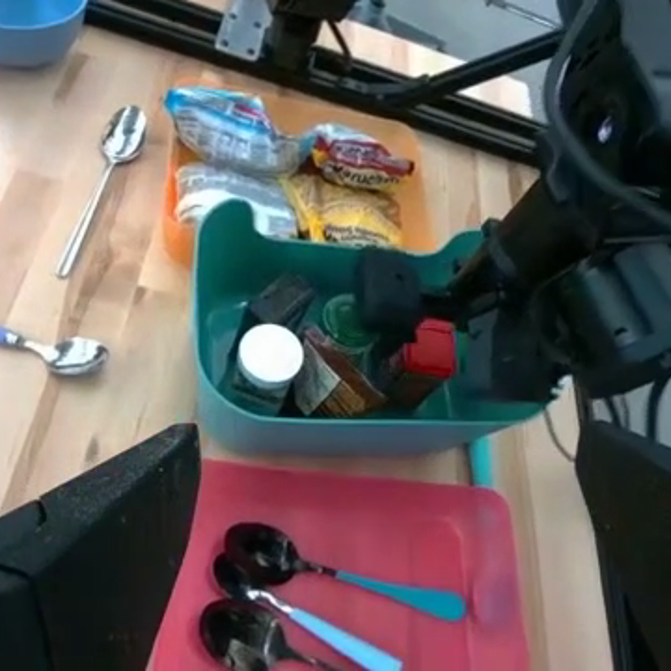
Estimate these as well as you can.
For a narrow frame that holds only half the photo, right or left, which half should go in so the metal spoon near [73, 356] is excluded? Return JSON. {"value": "right"}
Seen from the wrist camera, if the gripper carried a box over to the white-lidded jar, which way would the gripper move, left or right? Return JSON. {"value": "left"}
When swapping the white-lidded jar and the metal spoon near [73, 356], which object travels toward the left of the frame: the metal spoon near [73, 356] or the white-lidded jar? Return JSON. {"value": "the white-lidded jar"}
